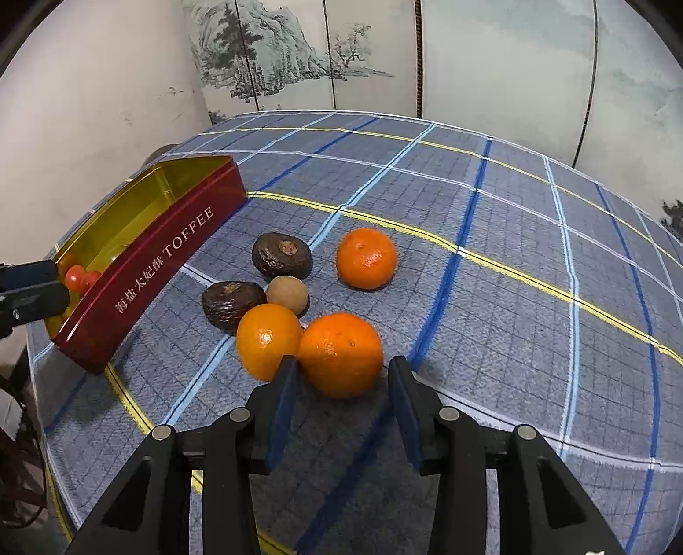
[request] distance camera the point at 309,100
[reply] About 1.058 m
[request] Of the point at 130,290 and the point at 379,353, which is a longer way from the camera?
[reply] The point at 130,290
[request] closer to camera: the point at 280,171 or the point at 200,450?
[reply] The point at 200,450
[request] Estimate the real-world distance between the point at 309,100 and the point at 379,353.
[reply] About 1.287 m
